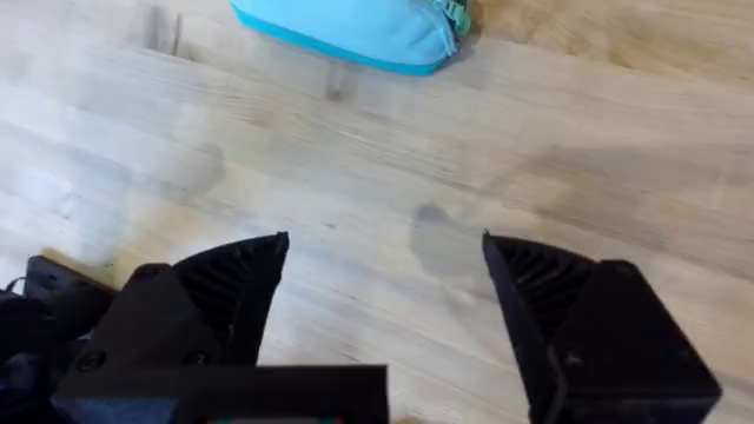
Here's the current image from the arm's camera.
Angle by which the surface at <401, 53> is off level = 64°
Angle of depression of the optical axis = 72°
